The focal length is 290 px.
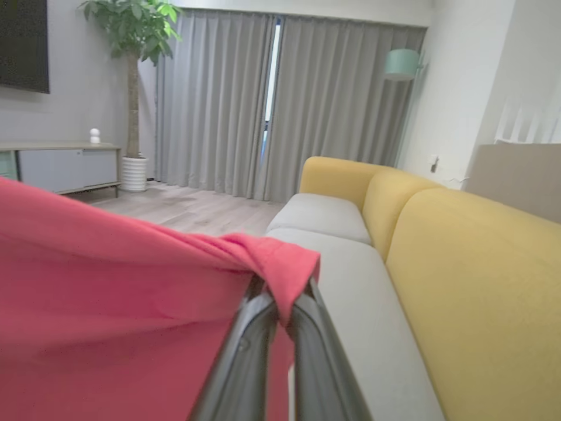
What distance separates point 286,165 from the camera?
349.0 cm

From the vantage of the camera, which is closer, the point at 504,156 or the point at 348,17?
the point at 504,156

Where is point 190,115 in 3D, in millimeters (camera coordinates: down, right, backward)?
(-1147, -1096, -3585)

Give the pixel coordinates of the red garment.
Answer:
(51, 281)

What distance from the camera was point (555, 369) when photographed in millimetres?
336

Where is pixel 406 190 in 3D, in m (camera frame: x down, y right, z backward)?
(-0.096, 0.609, -1.407)

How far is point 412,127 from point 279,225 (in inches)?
77.33

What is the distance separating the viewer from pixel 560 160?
0.827 metres

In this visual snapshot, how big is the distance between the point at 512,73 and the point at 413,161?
1.209 metres

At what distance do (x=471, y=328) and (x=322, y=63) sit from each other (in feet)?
10.644

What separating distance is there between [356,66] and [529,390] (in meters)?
3.351

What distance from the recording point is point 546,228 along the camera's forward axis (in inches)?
22.29

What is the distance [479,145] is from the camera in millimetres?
1391

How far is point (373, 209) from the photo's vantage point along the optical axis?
189.9 centimetres

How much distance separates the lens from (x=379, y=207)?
67.64 inches

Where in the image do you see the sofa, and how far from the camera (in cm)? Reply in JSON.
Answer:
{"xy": [489, 281], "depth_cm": 53.3}

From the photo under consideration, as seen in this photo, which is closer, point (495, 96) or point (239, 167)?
point (495, 96)

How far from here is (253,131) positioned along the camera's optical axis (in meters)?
3.485

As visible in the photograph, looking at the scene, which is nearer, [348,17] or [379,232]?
[379,232]
